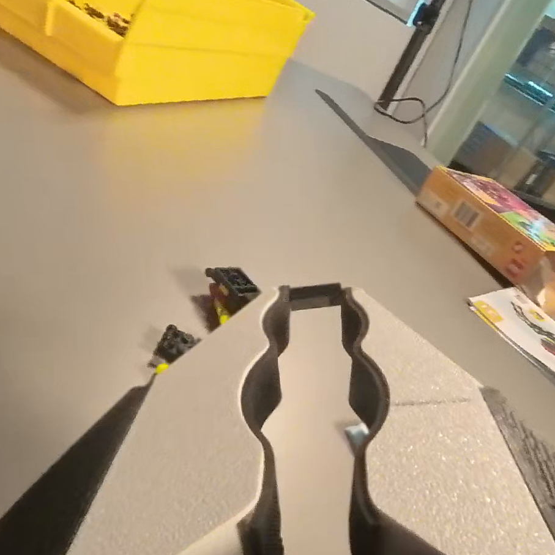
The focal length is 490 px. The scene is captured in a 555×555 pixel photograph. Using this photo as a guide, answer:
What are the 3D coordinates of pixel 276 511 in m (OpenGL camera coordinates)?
(0.001, -0.084, -0.166)

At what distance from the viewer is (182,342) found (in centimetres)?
22.6

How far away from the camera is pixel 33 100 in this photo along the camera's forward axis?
37.2cm

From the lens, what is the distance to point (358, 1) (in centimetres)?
320.3

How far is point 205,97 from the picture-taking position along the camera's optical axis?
0.518 metres

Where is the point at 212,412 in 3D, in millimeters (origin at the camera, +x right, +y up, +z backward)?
(-11, -25, -88)

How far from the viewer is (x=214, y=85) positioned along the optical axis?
0.516 meters

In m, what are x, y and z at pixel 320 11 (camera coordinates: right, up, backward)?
(0.287, 1.556, -3.151)

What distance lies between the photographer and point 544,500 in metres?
0.066

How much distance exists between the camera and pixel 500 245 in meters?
0.487

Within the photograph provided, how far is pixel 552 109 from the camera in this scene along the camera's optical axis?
4302 mm

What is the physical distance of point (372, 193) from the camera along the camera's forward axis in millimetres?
531
